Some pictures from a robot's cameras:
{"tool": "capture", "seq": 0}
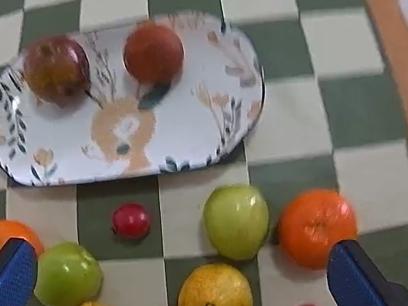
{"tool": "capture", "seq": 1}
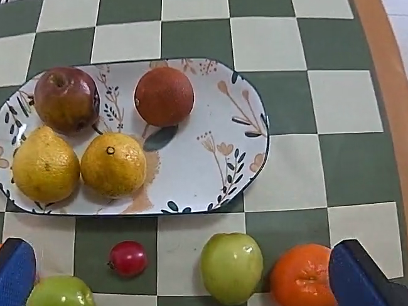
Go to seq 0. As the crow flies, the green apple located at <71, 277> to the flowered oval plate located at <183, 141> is 15.2 cm.
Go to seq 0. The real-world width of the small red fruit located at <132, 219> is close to 3.4 cm.
